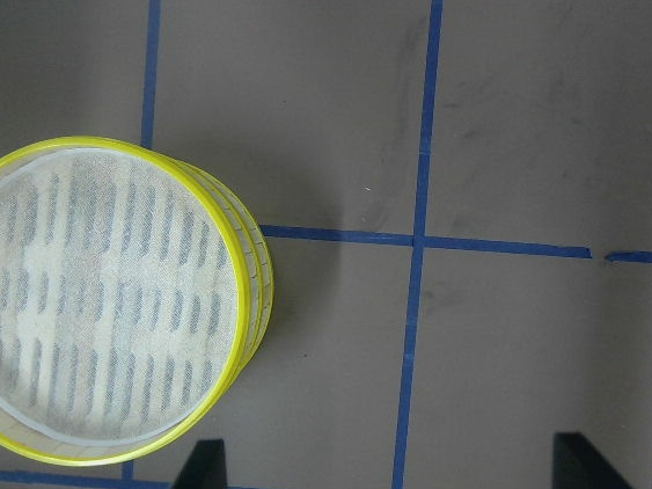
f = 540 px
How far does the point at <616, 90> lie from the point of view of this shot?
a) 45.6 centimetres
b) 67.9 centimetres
a
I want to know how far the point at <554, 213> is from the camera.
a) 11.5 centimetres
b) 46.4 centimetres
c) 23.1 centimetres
b
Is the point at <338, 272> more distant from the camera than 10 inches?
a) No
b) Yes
b
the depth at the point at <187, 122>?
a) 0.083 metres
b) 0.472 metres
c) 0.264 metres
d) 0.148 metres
b
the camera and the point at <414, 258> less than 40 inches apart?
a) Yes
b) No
a
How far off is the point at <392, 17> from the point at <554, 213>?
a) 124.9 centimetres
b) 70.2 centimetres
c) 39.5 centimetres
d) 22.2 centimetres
d
